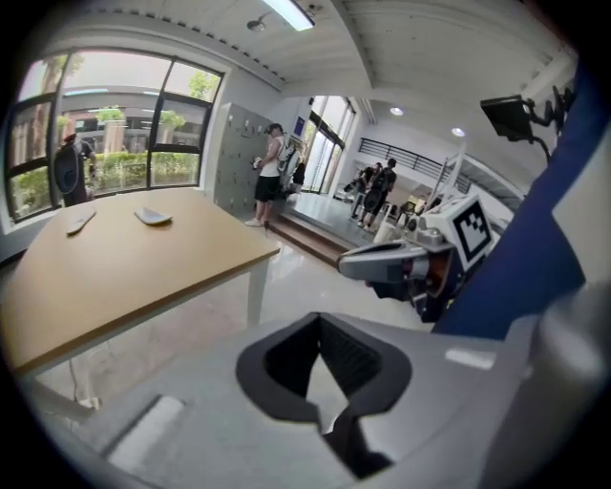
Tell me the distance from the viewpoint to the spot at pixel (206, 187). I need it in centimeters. 202.9 centimeters
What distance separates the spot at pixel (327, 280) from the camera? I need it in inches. 63.0 inches
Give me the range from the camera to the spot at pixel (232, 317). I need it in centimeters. 89.0 centimeters
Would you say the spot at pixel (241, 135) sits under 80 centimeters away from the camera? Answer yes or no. No
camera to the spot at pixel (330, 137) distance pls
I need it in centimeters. 473.2 centimeters
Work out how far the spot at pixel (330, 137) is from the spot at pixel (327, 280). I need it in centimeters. 548.0 centimeters
